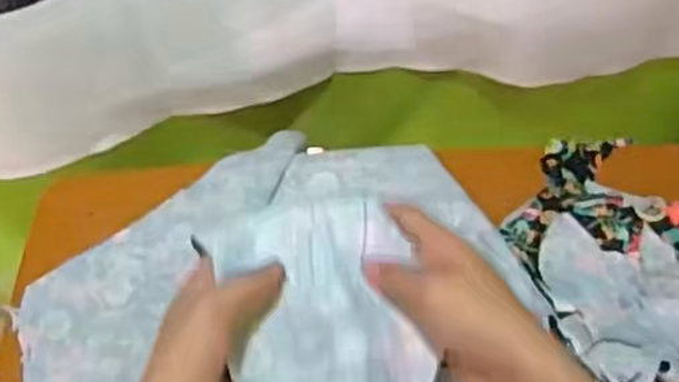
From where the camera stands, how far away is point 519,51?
2.969 feet

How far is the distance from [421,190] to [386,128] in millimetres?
325

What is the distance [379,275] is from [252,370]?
0.296ft

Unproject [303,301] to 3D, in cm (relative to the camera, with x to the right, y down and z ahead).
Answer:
(-2.1, 6.2, 44.1)

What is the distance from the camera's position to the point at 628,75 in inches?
40.41

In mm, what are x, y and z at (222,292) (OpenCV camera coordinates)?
(-63, 54, 412)

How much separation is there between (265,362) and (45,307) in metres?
0.316

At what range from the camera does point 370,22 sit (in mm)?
855

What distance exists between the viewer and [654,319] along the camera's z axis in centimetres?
67.9

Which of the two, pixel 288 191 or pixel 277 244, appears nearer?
pixel 277 244

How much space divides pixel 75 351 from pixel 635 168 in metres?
0.625

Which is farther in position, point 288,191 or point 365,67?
point 365,67

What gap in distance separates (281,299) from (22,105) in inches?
19.45

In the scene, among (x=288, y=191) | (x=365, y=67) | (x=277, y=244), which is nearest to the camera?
(x=277, y=244)

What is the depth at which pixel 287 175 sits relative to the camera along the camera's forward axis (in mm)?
754

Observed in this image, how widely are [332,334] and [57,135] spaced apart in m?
0.534

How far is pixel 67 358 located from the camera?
650 mm

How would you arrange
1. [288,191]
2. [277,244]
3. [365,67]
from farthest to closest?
[365,67]
[288,191]
[277,244]

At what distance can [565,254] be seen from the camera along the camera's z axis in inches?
27.77

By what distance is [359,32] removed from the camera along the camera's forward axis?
86.7cm

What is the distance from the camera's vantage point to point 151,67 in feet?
2.654

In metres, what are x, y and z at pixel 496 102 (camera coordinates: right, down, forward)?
(0.206, -0.118, 1.044)
